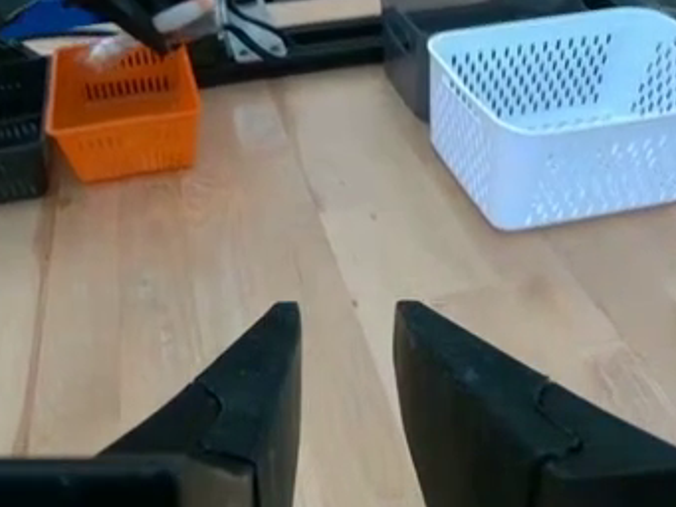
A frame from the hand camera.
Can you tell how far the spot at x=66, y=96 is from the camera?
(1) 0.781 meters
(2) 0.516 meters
2
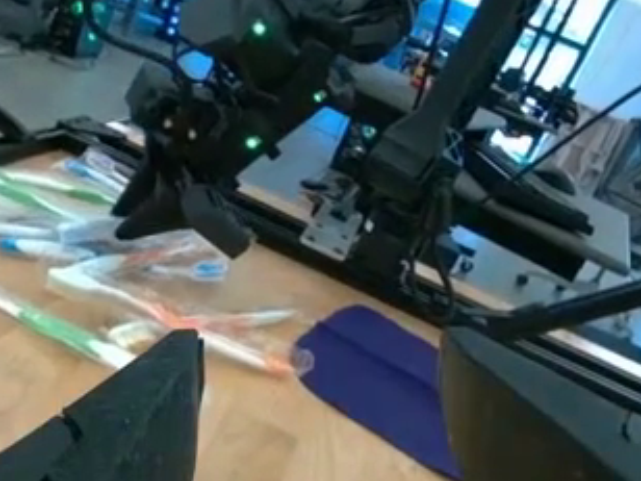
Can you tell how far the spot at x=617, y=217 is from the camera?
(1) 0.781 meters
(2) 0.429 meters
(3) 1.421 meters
3
